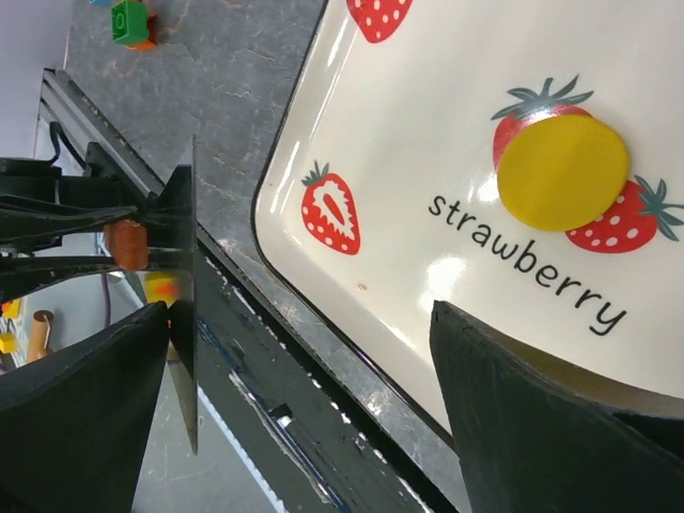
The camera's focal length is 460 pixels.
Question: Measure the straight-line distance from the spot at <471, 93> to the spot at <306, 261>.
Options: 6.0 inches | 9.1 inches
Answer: 6.0 inches

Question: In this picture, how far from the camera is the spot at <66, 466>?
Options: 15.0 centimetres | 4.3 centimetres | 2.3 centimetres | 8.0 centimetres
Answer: 8.0 centimetres

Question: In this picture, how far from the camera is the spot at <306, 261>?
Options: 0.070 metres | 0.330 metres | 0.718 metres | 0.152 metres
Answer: 0.330 metres

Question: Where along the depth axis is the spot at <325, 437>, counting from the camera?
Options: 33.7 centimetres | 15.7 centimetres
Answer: 33.7 centimetres

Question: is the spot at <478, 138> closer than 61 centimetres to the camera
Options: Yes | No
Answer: Yes

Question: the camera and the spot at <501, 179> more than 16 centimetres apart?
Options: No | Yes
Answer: Yes

